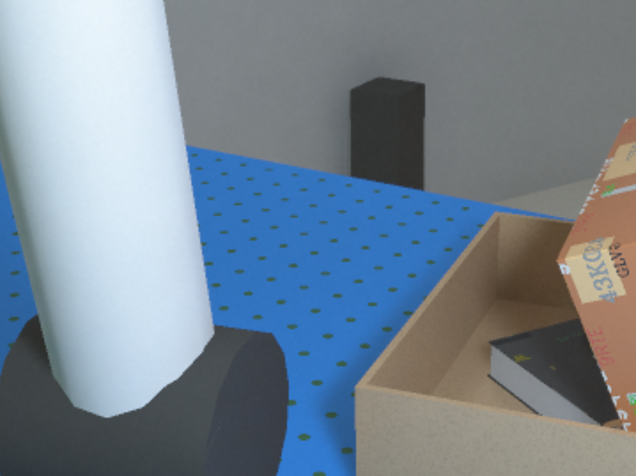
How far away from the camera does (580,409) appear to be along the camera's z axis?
2.529ft

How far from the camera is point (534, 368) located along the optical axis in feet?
2.692

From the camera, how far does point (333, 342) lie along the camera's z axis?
0.931 m

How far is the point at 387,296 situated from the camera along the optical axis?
100.5 cm

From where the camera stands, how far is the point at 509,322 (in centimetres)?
94.8

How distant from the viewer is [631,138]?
0.778m

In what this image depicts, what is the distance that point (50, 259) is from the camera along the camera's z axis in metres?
0.553
